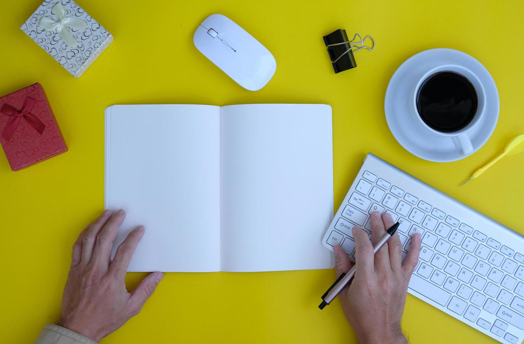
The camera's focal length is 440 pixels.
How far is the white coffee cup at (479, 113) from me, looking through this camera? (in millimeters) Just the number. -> 491
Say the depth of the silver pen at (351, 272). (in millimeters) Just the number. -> 543
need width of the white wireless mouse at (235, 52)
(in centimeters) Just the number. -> 5.5
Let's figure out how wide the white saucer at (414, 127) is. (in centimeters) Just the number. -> 14.2
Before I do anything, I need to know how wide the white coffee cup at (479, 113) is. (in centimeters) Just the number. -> 8.1
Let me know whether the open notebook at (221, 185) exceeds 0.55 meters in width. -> No
